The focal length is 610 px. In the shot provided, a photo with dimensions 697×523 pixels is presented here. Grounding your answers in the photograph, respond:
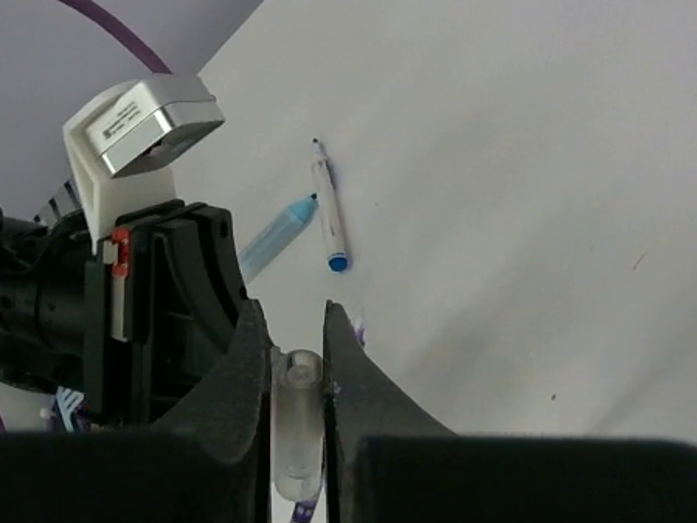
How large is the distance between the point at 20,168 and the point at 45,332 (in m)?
0.543

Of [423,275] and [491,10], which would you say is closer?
[423,275]

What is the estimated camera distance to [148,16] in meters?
0.695

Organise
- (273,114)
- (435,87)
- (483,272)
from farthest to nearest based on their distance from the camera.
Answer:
(273,114), (435,87), (483,272)

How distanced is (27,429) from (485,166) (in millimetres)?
517

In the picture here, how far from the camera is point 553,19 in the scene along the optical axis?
1.581 feet

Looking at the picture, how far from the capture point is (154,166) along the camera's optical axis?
10.08 inches

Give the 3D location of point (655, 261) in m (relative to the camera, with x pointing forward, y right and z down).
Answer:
(0.372, 0.183, 0.000)

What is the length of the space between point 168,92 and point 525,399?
0.904 feet

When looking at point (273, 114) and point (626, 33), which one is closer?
point (626, 33)

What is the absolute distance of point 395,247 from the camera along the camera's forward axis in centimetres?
46.8

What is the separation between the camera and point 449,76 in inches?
20.11

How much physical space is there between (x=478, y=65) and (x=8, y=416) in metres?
0.576

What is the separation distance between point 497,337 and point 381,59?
292 mm

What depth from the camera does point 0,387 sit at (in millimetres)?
643

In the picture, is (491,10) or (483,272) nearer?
(483,272)

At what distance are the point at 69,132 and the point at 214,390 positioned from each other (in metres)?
0.171

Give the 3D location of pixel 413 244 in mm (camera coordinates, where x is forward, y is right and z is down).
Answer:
(462, 49, -13)

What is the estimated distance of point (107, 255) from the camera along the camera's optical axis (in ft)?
0.769

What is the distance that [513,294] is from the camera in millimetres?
407

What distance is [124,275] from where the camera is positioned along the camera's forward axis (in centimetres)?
23.7

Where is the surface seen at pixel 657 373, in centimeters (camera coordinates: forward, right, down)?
(34.9, 17.1, 6.2)

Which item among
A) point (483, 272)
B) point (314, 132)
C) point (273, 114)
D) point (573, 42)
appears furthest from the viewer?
point (273, 114)
